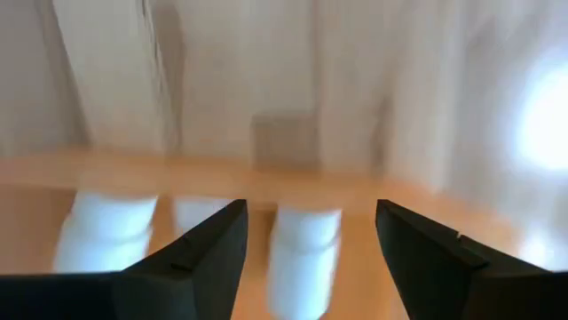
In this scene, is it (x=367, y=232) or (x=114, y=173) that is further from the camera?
(x=367, y=232)

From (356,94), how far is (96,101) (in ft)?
0.481

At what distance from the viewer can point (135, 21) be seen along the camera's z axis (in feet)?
0.477

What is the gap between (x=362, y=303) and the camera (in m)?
0.218

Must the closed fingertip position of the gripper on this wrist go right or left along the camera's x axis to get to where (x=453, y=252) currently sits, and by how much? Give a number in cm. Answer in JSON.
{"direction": "right", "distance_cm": 2.7}

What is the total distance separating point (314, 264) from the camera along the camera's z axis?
0.554 ft

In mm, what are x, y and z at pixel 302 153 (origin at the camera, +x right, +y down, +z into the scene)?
(8, -4, 180)

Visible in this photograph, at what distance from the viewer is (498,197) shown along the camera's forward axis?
21.9 centimetres

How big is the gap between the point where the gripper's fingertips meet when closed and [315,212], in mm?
61

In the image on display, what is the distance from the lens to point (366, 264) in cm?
21.0

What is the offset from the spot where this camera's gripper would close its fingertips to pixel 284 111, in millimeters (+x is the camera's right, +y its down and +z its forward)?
(-14, -47, 62)

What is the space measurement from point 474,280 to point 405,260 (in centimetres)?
2.7

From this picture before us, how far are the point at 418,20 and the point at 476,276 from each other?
0.162 metres

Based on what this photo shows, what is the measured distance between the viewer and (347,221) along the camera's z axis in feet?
0.649

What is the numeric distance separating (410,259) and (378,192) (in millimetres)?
119

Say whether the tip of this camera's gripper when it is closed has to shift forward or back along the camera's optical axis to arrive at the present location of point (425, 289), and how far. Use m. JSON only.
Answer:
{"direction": "back", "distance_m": 0.035}

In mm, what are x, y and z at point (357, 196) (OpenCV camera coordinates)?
(46, 25, 195)

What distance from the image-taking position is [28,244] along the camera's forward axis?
6.44 inches

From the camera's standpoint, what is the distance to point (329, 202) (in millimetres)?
175

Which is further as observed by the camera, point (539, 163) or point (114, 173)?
point (539, 163)

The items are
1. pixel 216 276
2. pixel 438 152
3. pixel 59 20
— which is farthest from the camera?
pixel 438 152

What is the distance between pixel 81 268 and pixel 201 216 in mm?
65

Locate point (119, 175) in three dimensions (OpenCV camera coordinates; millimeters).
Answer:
(-94, 9, 157)

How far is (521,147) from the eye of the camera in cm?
21.0

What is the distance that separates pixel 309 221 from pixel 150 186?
0.306 ft

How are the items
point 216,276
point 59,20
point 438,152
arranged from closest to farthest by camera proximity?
point 216,276 → point 59,20 → point 438,152

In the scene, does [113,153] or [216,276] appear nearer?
[216,276]
